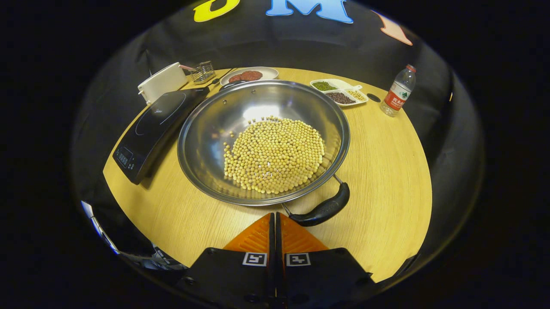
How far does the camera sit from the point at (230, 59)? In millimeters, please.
roughly 520 millimeters

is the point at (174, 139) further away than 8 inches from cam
yes

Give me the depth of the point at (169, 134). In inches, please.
roughly 10 inches

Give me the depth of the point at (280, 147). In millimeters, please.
roughly 242 millimeters

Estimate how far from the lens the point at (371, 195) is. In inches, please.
roughly 8 inches

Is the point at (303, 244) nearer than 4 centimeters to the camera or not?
no

